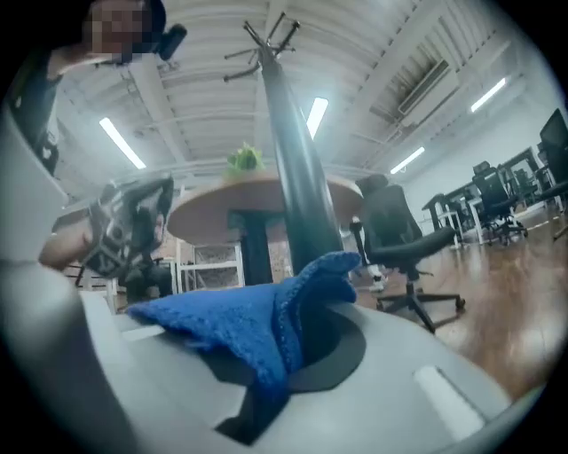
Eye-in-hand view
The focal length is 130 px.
Report the depth value at the surface at x=258, y=144.
1: 1.52 meters
2: 3.83 meters
3: 2.41 meters
3
What's the depth of the surface at x=347, y=200 in this frame?
1: 0.09 meters
2: 0.15 meters
3: 0.47 meters
4: 0.27 meters
3
the camera and the surface at x=324, y=125 more than 5 meters apart?
1: No
2: Yes
1
Depth to the surface at x=226, y=270, please.
1: 1.44 meters
2: 2.37 meters
2
Now determine: the surface at x=205, y=121 or the surface at x=378, y=238, which is farther from the camera?
1: the surface at x=378, y=238
2: the surface at x=205, y=121
2
